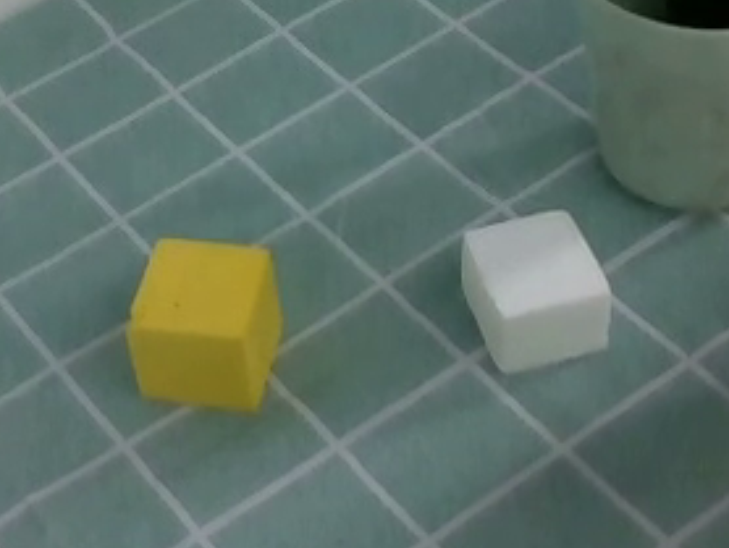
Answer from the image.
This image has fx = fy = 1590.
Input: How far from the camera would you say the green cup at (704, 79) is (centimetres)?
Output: Approximately 46.0cm.
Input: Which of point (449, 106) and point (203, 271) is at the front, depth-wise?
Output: Closer: point (203, 271)
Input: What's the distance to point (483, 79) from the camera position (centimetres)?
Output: About 57.6cm.
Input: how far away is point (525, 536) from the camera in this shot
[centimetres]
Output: The camera is 44.1cm from point (525, 536).
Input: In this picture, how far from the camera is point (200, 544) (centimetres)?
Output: Point (200, 544) sits about 44.7cm away.
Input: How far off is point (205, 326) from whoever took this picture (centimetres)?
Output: Approximately 45.5cm.
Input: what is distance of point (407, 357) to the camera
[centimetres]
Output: I'd say 48.8cm.
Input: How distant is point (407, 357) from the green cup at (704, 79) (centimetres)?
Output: It comes to 11.8cm.
